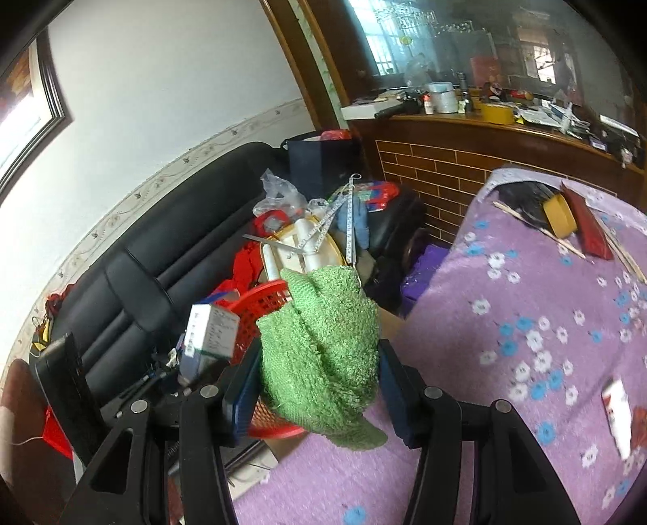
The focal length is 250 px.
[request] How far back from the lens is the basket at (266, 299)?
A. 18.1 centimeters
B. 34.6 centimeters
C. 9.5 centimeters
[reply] B.
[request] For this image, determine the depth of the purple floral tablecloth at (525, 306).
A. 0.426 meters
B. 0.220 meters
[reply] B.
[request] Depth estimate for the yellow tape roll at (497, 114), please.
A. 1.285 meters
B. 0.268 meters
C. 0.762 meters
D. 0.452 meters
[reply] D.
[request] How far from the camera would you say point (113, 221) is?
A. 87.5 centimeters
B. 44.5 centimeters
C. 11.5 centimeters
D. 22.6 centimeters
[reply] A.
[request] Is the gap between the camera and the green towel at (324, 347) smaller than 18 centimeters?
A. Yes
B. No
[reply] A.
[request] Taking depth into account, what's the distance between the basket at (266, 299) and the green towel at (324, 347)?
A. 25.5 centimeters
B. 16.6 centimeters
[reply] A.
